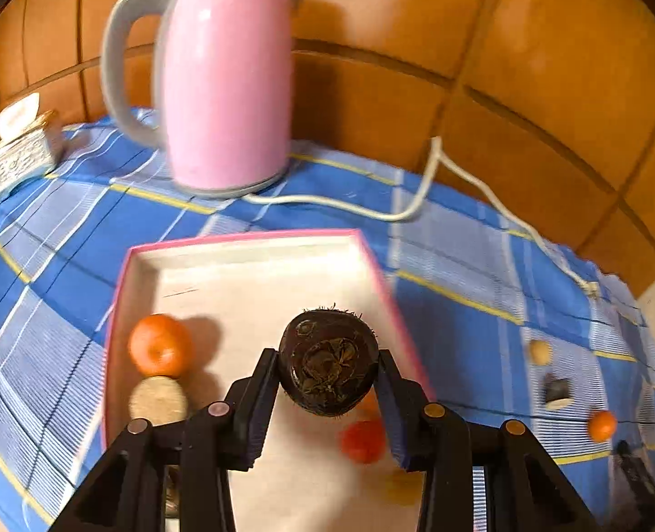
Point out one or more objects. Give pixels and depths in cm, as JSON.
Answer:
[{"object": "pink kettle", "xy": [222, 84], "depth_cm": 19.0}]

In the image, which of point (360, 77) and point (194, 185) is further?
point (360, 77)

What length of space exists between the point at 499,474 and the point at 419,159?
424 millimetres

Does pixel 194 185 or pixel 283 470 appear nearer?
pixel 283 470

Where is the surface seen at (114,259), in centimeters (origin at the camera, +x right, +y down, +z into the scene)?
(-19.7, -0.9, 20.4)

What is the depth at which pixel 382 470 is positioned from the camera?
136 mm

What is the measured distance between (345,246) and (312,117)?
0.863 ft

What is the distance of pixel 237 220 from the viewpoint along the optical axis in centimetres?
25.3

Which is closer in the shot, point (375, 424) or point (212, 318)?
point (375, 424)

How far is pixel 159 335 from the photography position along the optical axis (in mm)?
134

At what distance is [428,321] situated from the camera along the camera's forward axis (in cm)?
22.7

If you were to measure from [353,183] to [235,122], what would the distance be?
0.166 m

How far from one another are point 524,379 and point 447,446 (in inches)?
9.14

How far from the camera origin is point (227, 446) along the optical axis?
0.200 feet

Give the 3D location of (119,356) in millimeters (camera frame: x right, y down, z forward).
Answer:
(-134, 56, 135)

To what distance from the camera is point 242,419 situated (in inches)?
2.67

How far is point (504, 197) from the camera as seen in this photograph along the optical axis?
394 millimetres

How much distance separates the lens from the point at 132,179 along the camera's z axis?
0.897 feet
